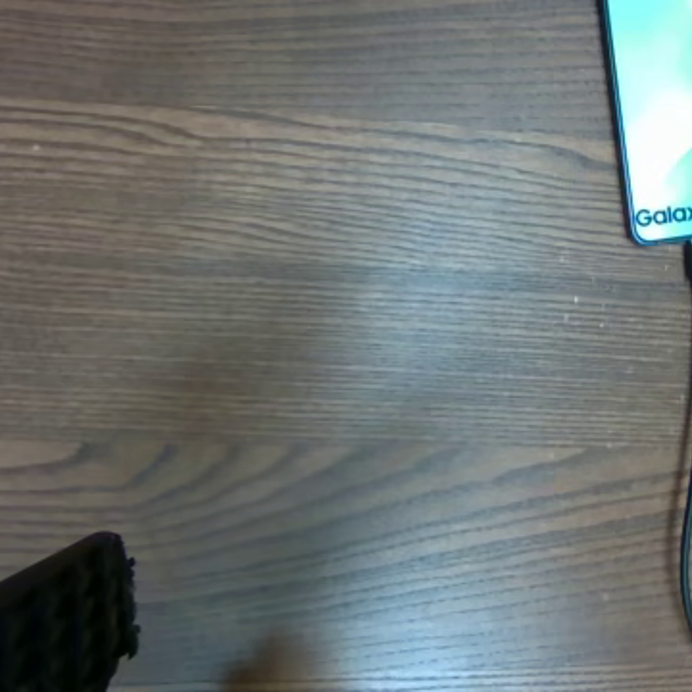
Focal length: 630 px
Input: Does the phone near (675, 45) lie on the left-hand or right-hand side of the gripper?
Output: From what I can see, right.
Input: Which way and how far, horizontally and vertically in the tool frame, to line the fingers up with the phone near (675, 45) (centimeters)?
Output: Shift 12.7 cm right and 7.1 cm up.
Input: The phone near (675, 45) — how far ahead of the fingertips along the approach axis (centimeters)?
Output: The phone near (675, 45): 28.9 cm.
